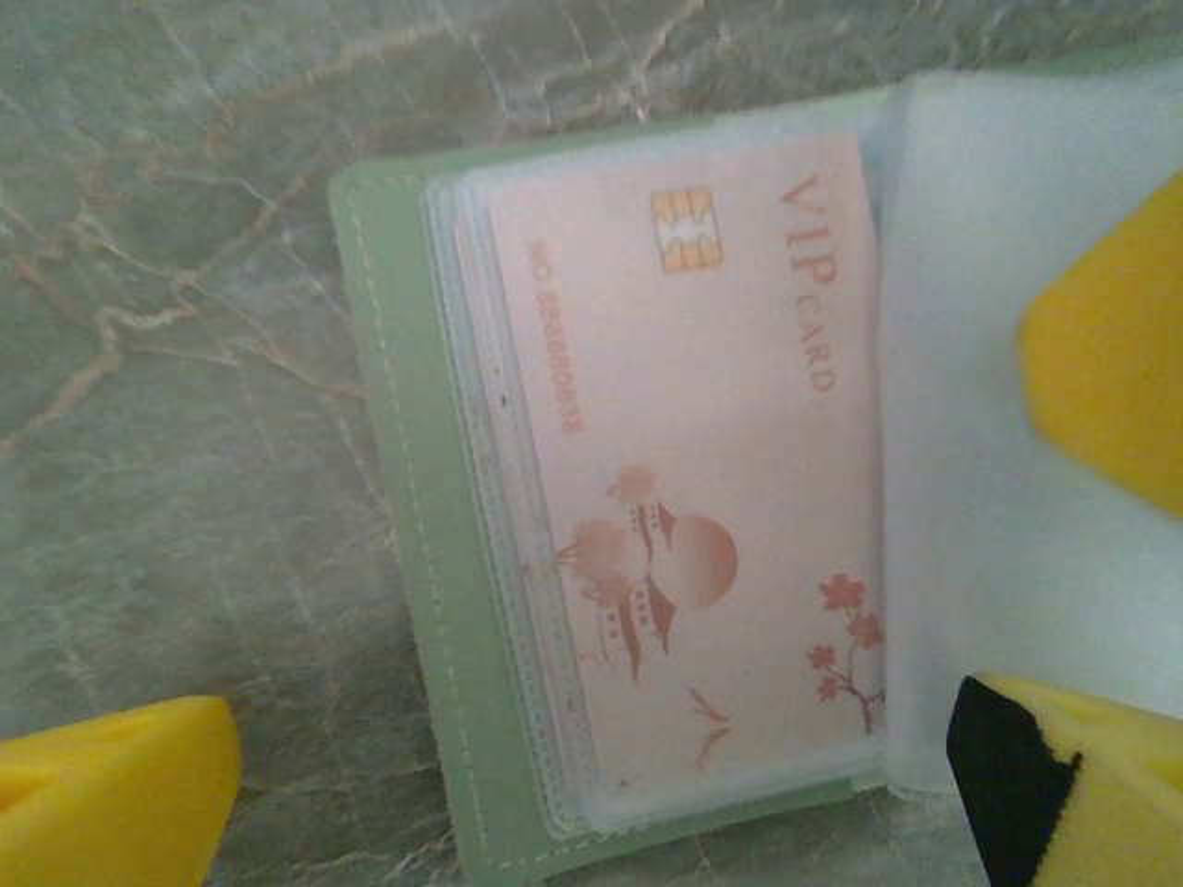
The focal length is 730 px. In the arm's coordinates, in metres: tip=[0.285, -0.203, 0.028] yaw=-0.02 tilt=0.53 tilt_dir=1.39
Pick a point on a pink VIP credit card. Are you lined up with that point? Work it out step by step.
Pink VIP credit card: pixel (686, 462)
Going straight down, the gripper lands at: (584, 689)
Gap right in the image: about 0.014 m
Gap up in the image: about 0.032 m
Image right, in the arm's axes = (cos(yaw), sin(yaw)) = (cos(-0.02), sin(-0.02)) = (1.000, -0.020)
Image up, in the arm's axes = (-sin(yaw), cos(yaw)) = (0.020, 1.000)
Move = gap right * image right + gap up * image up = 0.014 * (1.000, -0.020) + 0.032 * (0.020, 1.000) = (0.015, 0.032) m
Goal = tip + move = (0.285, -0.203) + (0.015, 0.032) = (0.300, -0.171) m
Length of the move = sqrt(0.015^2 + 0.032^2) = 0.035 m
Lined up (within 0.02 m)? 0.035 >= 0.02, so no
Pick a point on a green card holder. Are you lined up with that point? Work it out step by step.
Green card holder: pixel (455, 555)
Going straight down, the gripper lands at: (584, 689)
Gap right in the image: about -0.019 m
Gap up in the image: about 0.020 m
Image right, in the arm's axes = (cos(yaw), sin(yaw)) = (cos(-0.02), sin(-0.02)) = (1.000, -0.020)
Image up, in the arm's axes = (-sin(yaw), cos(yaw)) = (0.020, 1.000)
Move = gap right * image right + gap up * image up = -0.019 * (1.000, -0.020) + 0.020 * (0.020, 1.000) = (-0.019, 0.020) m
Goal = tip + move = (0.285, -0.203) + (-0.019, 0.020) = (0.266, -0.183) m
Length of the move = sqrt((-0.019)^2 + 0.020^2) = 0.028 m
Lined up (within 0.02 m)? 0.028 >= 0.02, so no
